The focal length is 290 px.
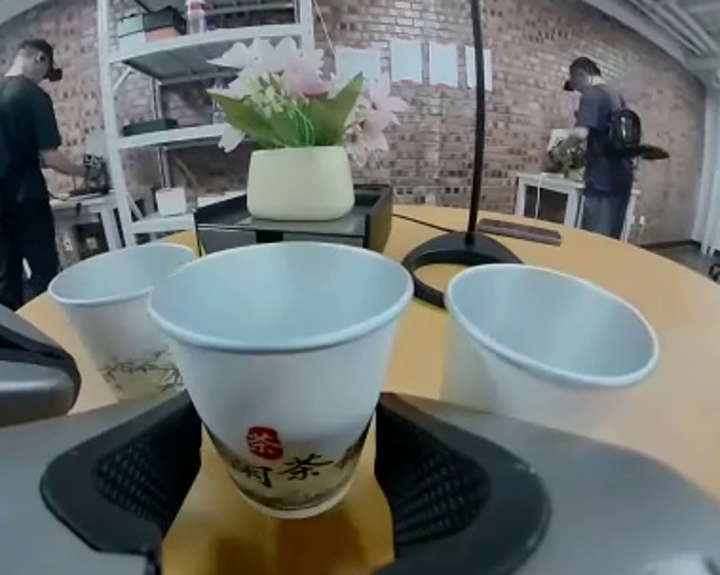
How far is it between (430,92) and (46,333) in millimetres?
2138

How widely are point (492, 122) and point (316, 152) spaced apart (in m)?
2.133

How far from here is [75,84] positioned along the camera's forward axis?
3.326ft

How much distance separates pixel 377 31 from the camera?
141.6 cm

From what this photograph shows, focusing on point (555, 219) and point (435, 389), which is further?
point (555, 219)

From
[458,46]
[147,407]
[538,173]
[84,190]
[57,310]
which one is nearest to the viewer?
[147,407]

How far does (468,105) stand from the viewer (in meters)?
1.749

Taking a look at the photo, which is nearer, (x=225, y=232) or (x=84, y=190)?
(x=225, y=232)

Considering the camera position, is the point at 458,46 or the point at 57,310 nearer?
the point at 57,310

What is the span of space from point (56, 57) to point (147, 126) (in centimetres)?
135.9

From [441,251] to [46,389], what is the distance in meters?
0.373

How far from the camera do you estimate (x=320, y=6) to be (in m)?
1.270

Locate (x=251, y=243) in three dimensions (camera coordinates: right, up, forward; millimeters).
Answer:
(-109, 44, 275)

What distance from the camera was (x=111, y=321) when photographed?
0.287 ft

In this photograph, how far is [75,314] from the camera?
0.266 ft

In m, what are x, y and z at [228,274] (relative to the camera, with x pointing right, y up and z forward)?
(-0.045, 0.004, 0.093)

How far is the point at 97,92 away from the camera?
110.1cm

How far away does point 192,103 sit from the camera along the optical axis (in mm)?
1342

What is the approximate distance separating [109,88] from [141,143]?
0.318m

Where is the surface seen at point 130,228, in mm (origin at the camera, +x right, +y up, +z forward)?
(-1079, 266, 1056)

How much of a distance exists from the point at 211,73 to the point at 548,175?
7.740 ft

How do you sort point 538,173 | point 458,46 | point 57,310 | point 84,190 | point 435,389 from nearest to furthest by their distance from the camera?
point 435,389
point 57,310
point 84,190
point 458,46
point 538,173

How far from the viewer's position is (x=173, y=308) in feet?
0.233
